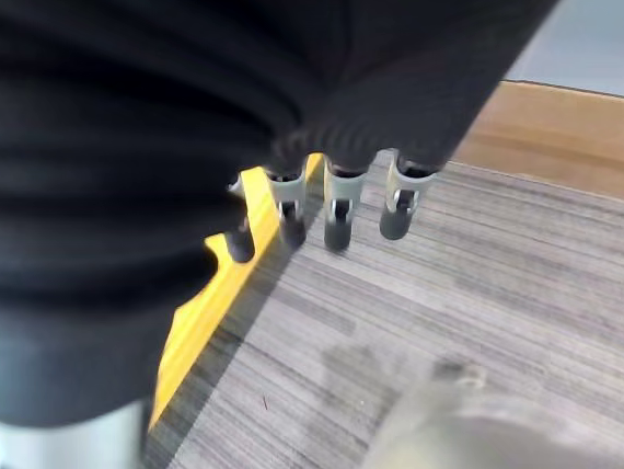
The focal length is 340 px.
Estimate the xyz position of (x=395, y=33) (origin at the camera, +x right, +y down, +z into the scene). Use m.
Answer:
(0.015, -0.036, 0.067)

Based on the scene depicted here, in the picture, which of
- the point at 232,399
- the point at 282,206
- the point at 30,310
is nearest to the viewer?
the point at 30,310

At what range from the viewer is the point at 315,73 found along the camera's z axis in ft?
0.234

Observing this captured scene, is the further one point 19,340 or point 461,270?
point 461,270

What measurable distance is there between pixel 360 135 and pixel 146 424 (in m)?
0.109

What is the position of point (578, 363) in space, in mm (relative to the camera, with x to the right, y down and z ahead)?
(419, 204, 559)

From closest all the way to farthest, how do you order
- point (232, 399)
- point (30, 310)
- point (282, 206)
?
point (30, 310) < point (282, 206) < point (232, 399)

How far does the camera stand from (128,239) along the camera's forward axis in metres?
0.058

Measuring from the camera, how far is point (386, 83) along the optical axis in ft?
0.259

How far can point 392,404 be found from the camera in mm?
571

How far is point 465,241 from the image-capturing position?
0.672 m

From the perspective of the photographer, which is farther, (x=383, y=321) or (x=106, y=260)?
(x=383, y=321)

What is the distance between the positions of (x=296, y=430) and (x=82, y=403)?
1.932 ft

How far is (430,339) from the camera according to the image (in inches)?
23.86

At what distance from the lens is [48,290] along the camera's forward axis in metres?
0.057

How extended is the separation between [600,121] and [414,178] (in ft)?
1.957

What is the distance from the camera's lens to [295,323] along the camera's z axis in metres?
0.661

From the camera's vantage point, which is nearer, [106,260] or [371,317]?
[106,260]

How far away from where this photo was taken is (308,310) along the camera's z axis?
66.7 centimetres

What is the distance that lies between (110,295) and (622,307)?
30.02 inches

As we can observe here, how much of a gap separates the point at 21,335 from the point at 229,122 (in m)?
0.054

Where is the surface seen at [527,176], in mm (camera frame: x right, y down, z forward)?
(416, -110, 713)

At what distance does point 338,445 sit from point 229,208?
1.986 ft
